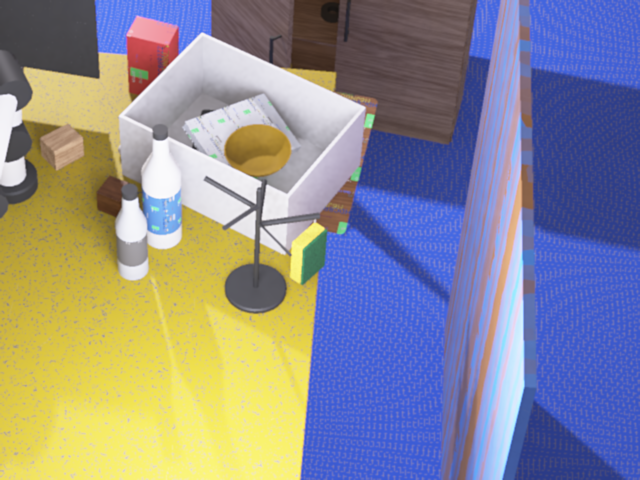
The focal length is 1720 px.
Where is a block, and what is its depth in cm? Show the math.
Pixel: (62, 146)
Opposite edges: (43, 156), (81, 136)
Size in the image = √((81 - 43)² + (156 - 136)²) = 43 px
Real size ≈ 9.0 cm
Depth = focal length · real size / size in the image = 1720 · 9.0 / 43 = 360.0 cm
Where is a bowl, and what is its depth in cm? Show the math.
Pixel: (257, 150)
Opposite edges: (224, 150), (291, 150)
Size in the image = 291 - 224 = 67 px
Real size ≈ 13.5 cm
Depth = focal length · real size / size in the image = 1720 · 13.5 / 67 = 346.6 cm
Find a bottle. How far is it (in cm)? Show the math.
Pixel: (131, 236)
Opposite edges: (116, 232), (146, 231)
Size in the image = √((146 - 116)² + (232 - 231)²) = 30 px
Real size ≈ 5.7 cm
Depth = focal length · real size / size in the image = 1720 · 5.7 / 30 = 326.8 cm
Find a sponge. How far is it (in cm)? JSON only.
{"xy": [308, 253], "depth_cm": 326.1}
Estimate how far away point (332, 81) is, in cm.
380.1
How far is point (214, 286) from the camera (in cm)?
339.9
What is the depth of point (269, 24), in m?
4.518
